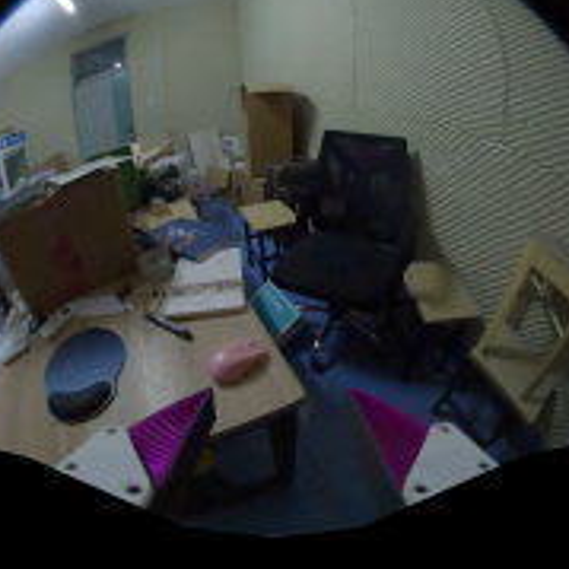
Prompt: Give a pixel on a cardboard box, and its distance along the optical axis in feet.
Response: x=61, y=239, 1.8 feet

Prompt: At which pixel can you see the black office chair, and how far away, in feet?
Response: x=354, y=217, 4.6 feet

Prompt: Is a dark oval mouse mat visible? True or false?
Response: True.

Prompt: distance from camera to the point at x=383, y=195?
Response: 4.3 feet.

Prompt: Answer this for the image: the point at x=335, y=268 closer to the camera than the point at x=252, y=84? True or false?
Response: True.

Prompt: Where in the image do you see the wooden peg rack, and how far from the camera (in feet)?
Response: This image doesn't seem to have a wooden peg rack in it.

